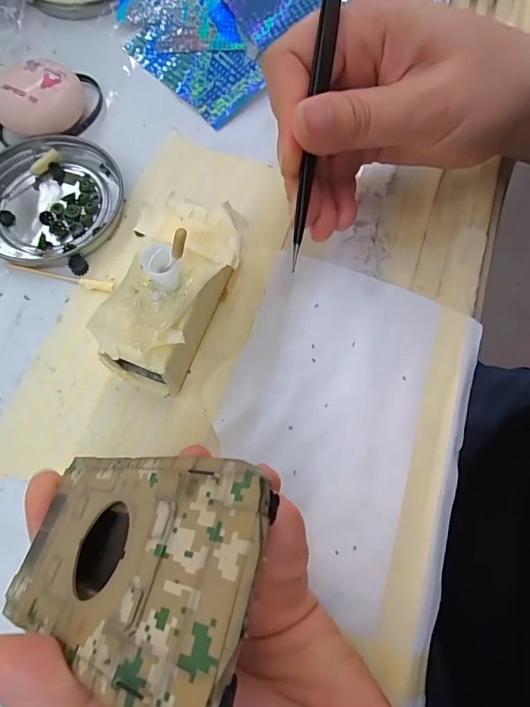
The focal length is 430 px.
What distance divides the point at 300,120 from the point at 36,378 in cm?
16.0

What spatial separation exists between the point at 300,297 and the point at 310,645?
14.4 centimetres

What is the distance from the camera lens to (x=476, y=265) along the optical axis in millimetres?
223

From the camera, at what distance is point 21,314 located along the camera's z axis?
21.1cm

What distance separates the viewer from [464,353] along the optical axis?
207 millimetres

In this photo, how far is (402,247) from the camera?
22.6 centimetres

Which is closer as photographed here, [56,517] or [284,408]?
[56,517]

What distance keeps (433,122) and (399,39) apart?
3.3 centimetres

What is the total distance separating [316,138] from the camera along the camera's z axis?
0.158 m

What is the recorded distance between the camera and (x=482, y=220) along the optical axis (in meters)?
0.234

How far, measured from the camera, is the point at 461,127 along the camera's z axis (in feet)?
0.553

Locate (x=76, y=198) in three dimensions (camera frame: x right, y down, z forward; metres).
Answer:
(-0.102, -0.084, 0.233)

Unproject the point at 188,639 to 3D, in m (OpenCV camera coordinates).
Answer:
(-0.014, 0.054, 0.080)

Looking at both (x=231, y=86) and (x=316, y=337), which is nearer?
(x=316, y=337)

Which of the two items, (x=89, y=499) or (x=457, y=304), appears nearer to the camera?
(x=89, y=499)

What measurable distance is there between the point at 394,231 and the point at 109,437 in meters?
0.176

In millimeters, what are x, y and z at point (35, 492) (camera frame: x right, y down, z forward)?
(-80, 48, 148)

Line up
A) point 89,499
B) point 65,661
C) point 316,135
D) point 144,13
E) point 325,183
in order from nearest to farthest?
point 65,661 < point 89,499 < point 316,135 < point 325,183 < point 144,13

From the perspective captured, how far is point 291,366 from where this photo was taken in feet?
0.667

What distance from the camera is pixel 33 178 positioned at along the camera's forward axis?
238mm

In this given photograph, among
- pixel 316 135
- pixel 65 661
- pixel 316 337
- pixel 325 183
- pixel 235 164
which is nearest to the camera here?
pixel 65 661

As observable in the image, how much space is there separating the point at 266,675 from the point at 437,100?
8.16 inches

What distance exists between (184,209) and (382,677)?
20.6cm
